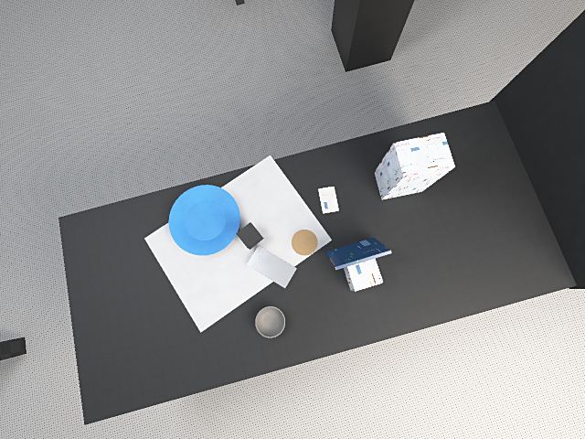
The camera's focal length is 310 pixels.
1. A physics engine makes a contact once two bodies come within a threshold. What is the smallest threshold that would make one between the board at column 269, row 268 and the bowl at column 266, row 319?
Approx. 6.5 centimeters
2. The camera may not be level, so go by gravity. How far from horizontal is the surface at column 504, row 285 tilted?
Approx. 0°
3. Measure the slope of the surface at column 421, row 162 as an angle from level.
Approx. 0°
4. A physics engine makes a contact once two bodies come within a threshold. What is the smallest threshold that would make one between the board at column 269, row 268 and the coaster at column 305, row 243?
Approx. 4.1 centimeters
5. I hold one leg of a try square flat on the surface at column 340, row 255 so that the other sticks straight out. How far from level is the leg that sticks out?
Approx. 24°
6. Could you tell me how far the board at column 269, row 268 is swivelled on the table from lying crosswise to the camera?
Approx. 31°
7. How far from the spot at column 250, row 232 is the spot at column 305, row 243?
Approx. 18.1 centimeters
